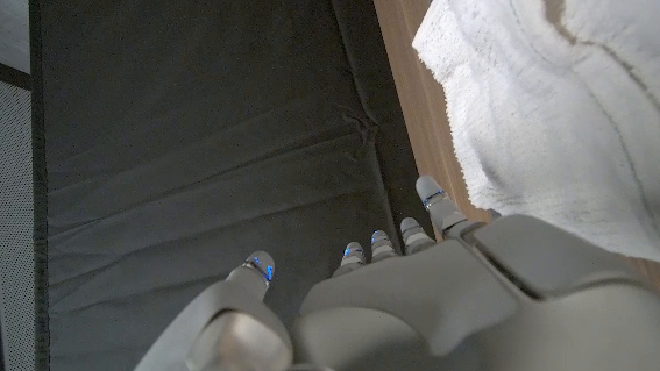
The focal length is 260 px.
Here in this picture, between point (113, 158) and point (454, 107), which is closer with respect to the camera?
point (454, 107)

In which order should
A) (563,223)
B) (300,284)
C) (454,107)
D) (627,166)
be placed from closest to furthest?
1. (627,166)
2. (563,223)
3. (454,107)
4. (300,284)

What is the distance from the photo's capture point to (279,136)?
0.540 metres

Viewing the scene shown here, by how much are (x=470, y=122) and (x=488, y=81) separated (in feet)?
0.155

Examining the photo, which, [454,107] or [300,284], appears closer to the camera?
[454,107]

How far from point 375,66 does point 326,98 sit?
0.115 metres

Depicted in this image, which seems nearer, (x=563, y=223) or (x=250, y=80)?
(x=563, y=223)

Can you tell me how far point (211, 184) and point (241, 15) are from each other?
1.180 feet

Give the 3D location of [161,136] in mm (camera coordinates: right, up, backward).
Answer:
(-367, 97, -588)

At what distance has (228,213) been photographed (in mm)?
529

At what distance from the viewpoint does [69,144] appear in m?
0.633

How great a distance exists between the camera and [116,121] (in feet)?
2.033

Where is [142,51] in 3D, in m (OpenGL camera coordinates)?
(-0.443, 0.291, -0.647)

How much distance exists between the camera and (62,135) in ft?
2.113

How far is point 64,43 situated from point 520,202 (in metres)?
1.034

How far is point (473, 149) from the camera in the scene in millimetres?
245

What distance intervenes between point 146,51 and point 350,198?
0.588 m

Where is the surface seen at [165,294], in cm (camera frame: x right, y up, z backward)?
(-32.2, -19.9, -51.9)

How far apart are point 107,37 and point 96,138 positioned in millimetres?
246

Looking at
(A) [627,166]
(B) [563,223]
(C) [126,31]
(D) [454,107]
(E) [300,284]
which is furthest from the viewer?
(C) [126,31]

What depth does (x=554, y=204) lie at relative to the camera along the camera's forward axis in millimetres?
156

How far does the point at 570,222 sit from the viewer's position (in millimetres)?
145

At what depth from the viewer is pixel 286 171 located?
0.525m
